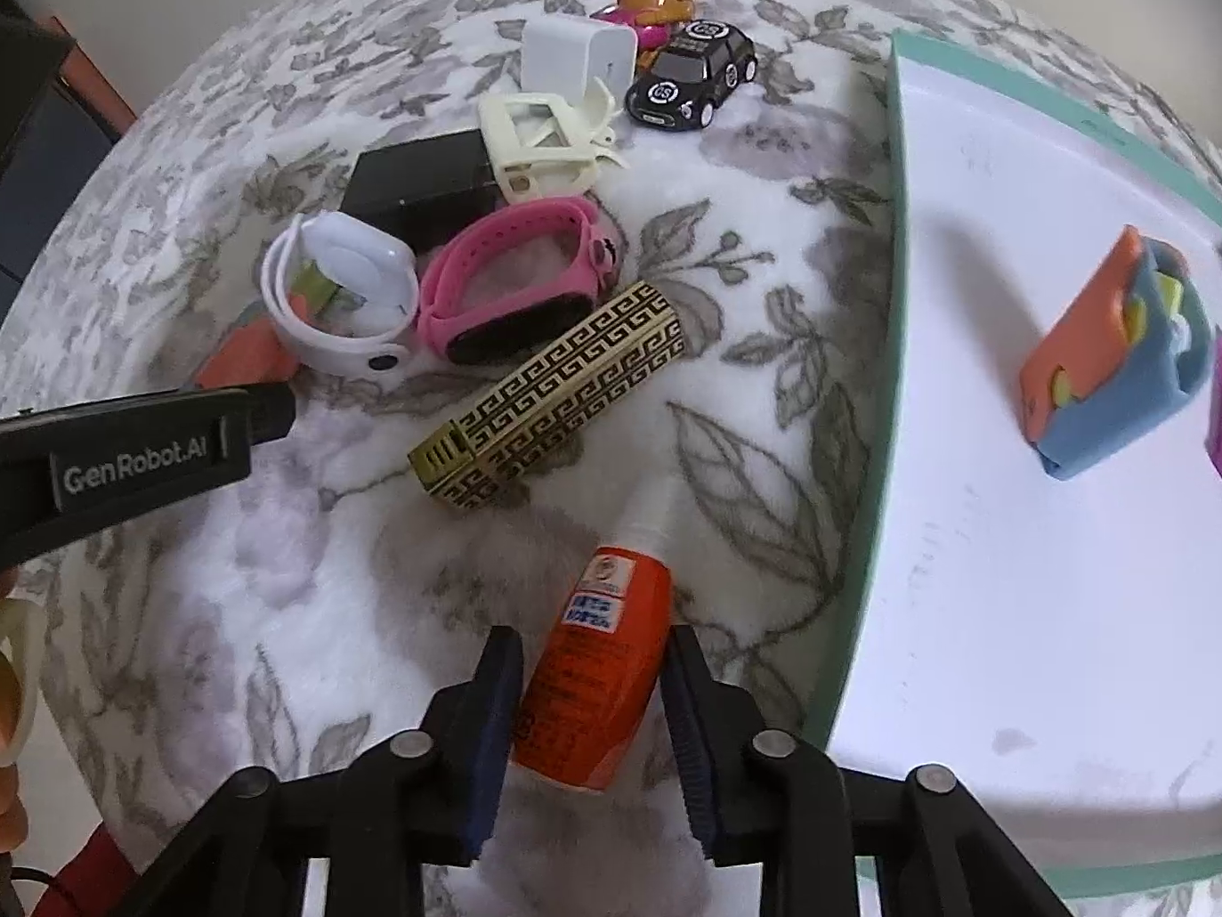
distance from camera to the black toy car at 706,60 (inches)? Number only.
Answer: 6.2
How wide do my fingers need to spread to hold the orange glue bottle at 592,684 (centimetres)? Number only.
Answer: 2.3
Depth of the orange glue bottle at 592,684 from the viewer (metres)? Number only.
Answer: 0.104
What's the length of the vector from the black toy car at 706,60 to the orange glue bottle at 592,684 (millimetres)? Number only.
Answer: 215
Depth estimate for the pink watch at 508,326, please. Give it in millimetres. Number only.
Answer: 149
